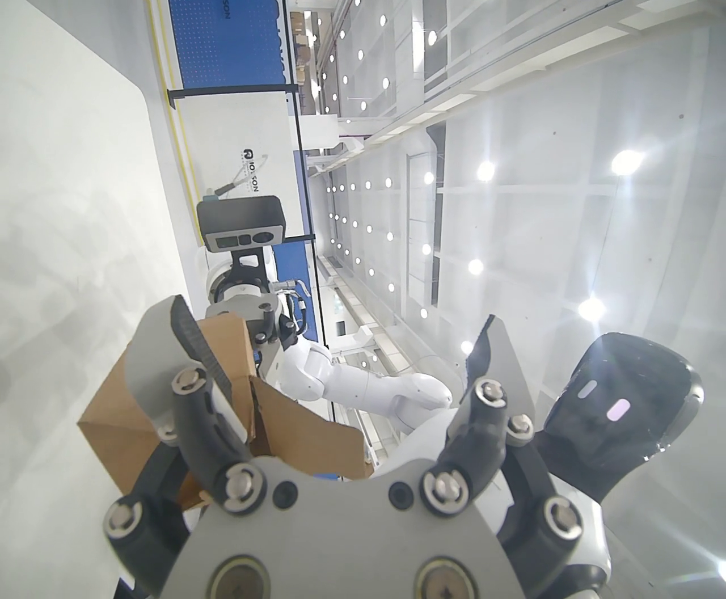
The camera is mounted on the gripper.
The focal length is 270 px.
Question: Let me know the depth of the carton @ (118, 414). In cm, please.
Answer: 11.6 centimetres

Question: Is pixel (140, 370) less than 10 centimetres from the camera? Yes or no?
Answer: yes

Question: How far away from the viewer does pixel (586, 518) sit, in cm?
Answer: 32.6 centimetres

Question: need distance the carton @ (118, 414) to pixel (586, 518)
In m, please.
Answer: 0.526 metres

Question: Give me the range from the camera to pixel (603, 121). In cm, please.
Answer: 280.6 centimetres

